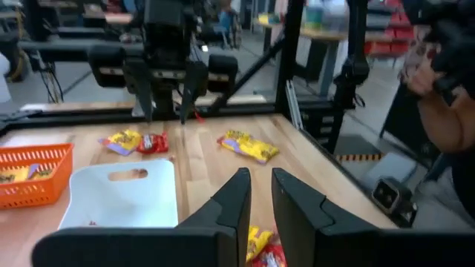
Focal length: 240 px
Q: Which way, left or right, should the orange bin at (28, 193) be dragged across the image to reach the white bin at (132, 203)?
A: right
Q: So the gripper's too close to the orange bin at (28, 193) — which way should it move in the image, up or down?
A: up
